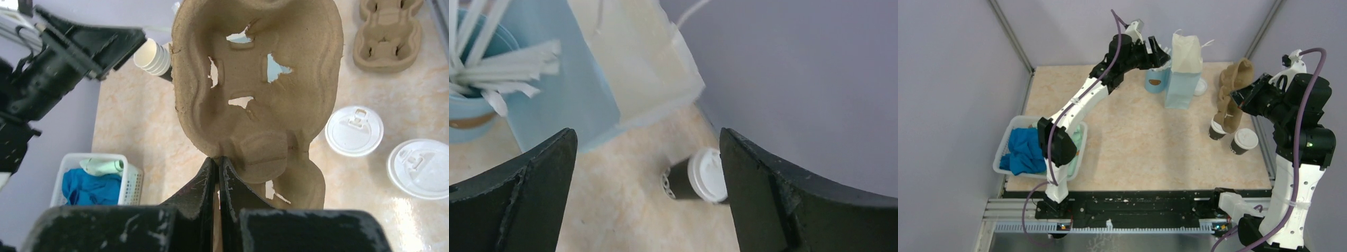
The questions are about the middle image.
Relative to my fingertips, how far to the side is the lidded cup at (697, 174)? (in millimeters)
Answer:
81 millimeters right, approximately.
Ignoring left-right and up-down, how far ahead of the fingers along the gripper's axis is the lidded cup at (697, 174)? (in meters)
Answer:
The lidded cup at (697, 174): 0.129 meters.
